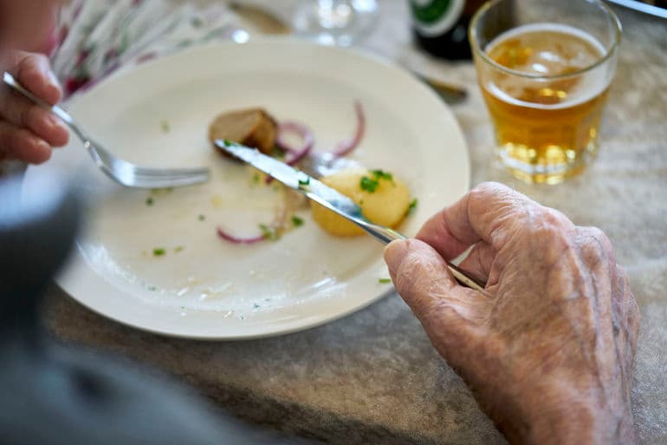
length (the white ceramic plate at pixel (232, 199))	0.26 m
the boiled potato at pixel (368, 197) distance from lens	0.61 m
camera depth of the red onion slice at pixel (357, 136)	0.68 m
the boiled potato at pixel (368, 197) major axis length	0.06 m
the piece of meat at pixel (246, 128) size along longest axis	0.04 m
